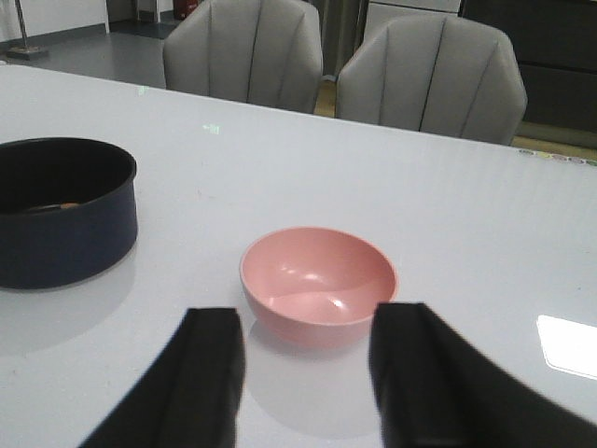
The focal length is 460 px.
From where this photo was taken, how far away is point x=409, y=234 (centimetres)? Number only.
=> 55.8
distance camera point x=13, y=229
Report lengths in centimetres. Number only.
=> 38.3
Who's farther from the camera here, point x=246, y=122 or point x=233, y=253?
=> point x=246, y=122
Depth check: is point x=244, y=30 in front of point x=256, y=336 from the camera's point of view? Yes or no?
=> No.
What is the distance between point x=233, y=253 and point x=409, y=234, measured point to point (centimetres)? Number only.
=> 21.5
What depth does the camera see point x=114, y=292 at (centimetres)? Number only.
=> 42.6
